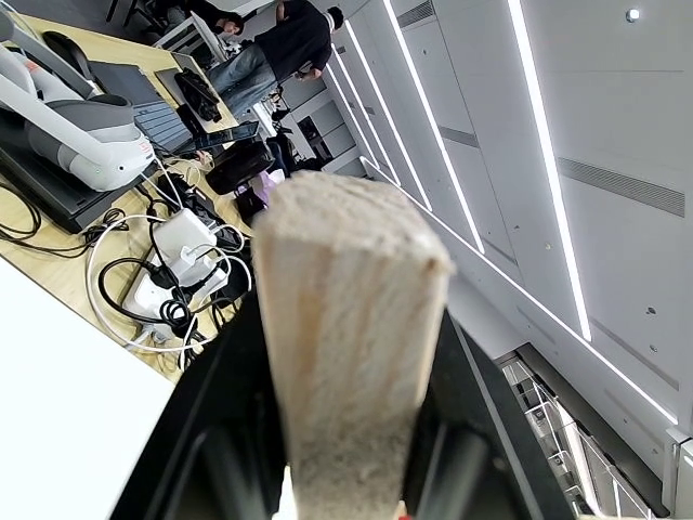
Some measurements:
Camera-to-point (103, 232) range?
460 millimetres.
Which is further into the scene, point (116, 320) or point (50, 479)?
Point (116, 320).
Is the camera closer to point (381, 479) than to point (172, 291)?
Yes.
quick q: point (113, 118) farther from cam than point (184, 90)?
No.
